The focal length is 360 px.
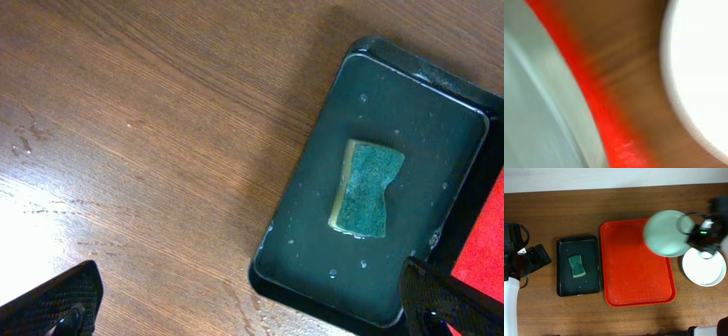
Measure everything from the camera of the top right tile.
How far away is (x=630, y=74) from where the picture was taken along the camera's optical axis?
279 millimetres

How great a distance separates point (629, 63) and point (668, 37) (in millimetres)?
36

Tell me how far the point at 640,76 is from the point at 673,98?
30 millimetres

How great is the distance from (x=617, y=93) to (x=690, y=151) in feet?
0.24

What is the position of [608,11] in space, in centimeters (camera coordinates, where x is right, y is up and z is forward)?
(-0.5, 5.5, 27.2)

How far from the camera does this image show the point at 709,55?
25.6 cm

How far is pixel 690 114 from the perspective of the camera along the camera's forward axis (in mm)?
274

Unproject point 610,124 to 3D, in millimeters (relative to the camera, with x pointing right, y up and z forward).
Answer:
(-4, -33, 292)

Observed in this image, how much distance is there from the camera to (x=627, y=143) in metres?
0.29

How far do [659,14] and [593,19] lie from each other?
51mm

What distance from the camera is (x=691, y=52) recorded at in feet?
0.85

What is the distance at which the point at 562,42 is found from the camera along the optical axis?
0.29 m

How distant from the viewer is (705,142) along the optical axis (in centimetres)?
27.8

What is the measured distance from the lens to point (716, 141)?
0.883ft

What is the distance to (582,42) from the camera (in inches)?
11.11

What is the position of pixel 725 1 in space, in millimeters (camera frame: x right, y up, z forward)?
(75, 56, 245)
